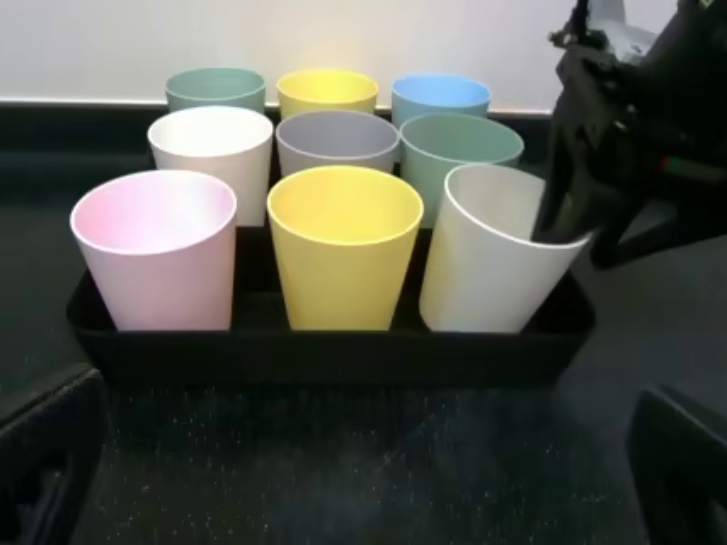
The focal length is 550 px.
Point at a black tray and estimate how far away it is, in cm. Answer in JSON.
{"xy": [315, 349], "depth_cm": 27.3}
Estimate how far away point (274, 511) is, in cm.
23.1
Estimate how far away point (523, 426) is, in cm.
27.2
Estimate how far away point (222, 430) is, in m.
0.265
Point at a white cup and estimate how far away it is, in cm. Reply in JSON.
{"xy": [498, 252], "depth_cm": 25.4}
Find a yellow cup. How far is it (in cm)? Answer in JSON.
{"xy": [343, 247], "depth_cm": 24.6}
